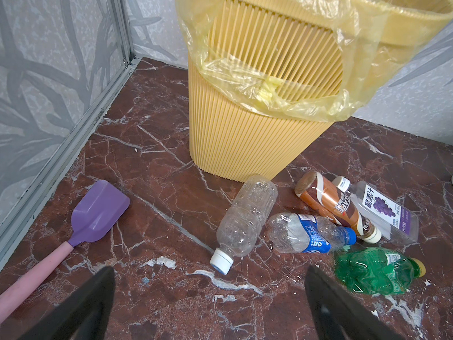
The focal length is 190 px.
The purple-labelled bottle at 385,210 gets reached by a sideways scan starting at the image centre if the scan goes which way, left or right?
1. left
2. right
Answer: 2
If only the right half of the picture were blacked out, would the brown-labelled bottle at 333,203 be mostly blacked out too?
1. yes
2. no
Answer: 1
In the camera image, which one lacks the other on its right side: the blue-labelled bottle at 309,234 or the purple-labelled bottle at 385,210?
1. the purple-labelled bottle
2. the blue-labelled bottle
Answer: 1
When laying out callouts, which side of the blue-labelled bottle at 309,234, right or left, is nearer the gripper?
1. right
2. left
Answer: 2
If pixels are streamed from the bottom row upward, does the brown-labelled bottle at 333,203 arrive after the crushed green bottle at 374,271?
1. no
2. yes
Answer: 2
